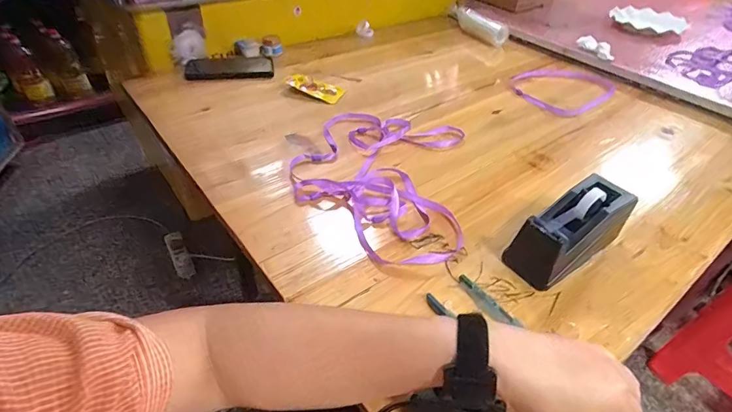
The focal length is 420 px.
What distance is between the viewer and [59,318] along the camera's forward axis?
0.867ft

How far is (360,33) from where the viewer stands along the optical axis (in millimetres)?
1011

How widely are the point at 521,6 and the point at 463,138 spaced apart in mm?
703

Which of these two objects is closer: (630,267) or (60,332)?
(60,332)

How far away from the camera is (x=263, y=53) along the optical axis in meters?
0.899

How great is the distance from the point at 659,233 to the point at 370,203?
0.368 m

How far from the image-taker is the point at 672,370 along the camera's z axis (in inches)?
44.30

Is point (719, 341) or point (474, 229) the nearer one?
point (474, 229)

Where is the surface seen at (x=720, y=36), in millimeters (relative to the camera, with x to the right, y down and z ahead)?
(909, -435, 1071)

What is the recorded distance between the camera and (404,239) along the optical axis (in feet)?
1.610

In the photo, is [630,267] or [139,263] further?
[139,263]

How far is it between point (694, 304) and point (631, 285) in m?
1.116

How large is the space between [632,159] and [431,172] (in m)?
0.335

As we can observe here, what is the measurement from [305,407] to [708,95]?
3.118ft

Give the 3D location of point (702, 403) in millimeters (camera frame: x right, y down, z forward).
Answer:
(900, 527, 1118)

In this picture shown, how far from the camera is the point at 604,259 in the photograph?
1.594ft

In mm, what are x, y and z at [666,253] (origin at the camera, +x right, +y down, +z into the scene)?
(363, 57, 504)

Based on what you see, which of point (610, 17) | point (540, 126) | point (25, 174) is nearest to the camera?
point (540, 126)

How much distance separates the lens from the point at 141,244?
1.550 meters

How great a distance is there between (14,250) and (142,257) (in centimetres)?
53.8

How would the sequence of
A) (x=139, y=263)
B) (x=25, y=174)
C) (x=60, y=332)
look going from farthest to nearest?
(x=25, y=174) → (x=139, y=263) → (x=60, y=332)

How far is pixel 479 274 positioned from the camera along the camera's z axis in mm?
455

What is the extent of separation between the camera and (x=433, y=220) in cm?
51.0
